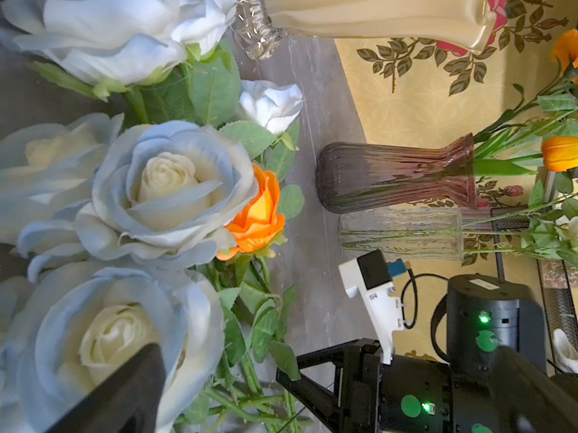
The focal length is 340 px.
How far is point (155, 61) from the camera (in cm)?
15.9
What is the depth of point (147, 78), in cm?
16.5
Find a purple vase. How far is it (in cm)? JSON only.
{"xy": [368, 176], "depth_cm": 47.8}
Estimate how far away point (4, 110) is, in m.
0.16
